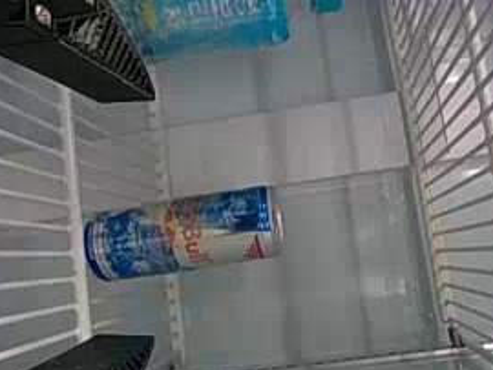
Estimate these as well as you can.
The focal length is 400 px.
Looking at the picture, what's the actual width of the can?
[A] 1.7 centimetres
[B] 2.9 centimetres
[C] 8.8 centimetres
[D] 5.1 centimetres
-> D
